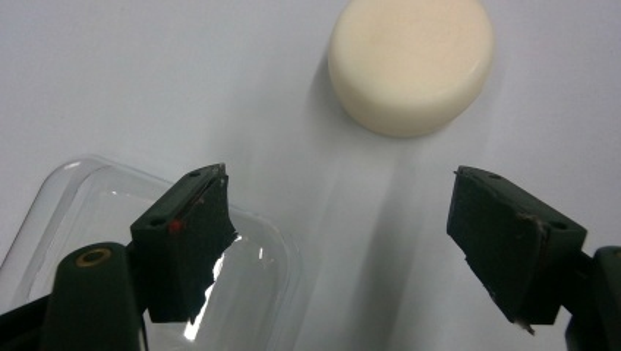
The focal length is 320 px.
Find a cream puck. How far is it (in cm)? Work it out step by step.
Location: (410, 62)
Edges: (328, 68), (489, 68)
Span in the image = 489 - 328 = 161 px
Actual span ~ 6.2 cm
Depth = focal length * actual span / span in the image = 320 * 6.2 / 161 = 12.3 cm
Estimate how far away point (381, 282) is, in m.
0.141
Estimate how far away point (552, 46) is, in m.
0.152
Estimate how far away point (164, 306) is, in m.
0.070
